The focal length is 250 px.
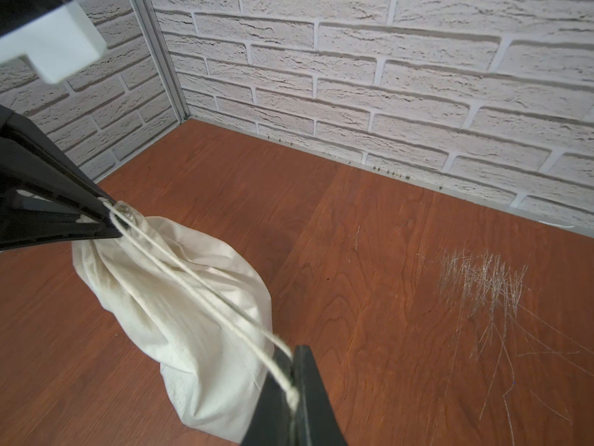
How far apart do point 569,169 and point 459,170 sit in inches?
6.28

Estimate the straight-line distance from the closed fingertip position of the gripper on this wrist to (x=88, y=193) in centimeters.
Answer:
16.2

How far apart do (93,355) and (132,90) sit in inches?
24.50

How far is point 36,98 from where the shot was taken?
51.2cm

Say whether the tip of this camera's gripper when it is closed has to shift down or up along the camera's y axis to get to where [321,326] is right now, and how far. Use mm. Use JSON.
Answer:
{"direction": "down", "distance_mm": 94}

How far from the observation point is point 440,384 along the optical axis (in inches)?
12.81

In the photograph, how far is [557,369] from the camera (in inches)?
12.98

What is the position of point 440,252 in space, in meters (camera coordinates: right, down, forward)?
(0.254, 0.048, 0.445)

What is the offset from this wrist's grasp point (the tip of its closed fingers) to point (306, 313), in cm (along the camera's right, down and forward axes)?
(1.4, 8.1, 29.2)

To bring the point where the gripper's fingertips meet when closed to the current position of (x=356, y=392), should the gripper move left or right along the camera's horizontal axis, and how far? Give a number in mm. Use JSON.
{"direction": "right", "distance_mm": 77}

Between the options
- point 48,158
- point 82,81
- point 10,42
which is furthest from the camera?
point 82,81

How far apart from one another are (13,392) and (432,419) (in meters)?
0.546

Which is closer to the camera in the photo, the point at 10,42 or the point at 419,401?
the point at 10,42

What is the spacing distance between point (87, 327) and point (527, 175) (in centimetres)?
79.9

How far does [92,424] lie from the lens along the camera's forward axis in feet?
1.024

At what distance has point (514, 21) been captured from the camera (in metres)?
0.353

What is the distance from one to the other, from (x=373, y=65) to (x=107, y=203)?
489mm

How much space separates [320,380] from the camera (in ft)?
0.257

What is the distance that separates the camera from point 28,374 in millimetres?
349

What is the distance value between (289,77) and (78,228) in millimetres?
532

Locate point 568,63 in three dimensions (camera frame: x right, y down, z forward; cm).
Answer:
(38.7, -21.1, 35.7)

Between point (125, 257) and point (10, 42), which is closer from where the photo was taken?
point (10, 42)

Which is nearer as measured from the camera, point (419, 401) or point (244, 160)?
point (419, 401)

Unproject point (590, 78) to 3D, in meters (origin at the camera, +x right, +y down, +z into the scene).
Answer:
(0.418, -0.191, 0.357)

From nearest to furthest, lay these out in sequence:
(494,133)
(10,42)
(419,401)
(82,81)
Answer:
(10,42)
(419,401)
(494,133)
(82,81)

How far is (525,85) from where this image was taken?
15.51 inches

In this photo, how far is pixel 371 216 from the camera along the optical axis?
1.645 ft
